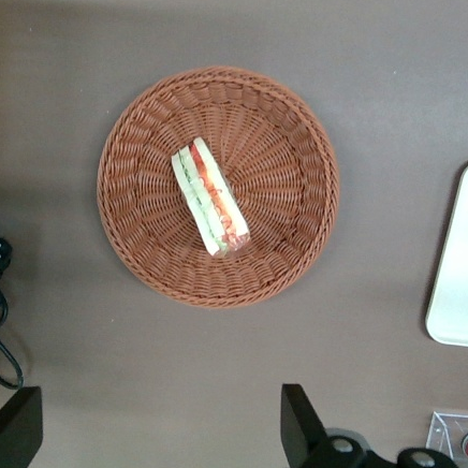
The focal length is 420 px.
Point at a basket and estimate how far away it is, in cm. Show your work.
Location: (294, 252)
Opposite edges: (97, 187), (339, 187)
Size in the image = 339 - 97 = 242 px
Real size ~ 29.4 cm
Distance from the camera = focal length * real size / size in the image = 420 * 29.4 / 242 = 51.0 cm
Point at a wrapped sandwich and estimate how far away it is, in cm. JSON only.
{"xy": [210, 198], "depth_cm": 46.5}
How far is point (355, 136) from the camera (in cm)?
54.4
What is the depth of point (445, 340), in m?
0.592
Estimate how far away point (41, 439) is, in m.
0.140
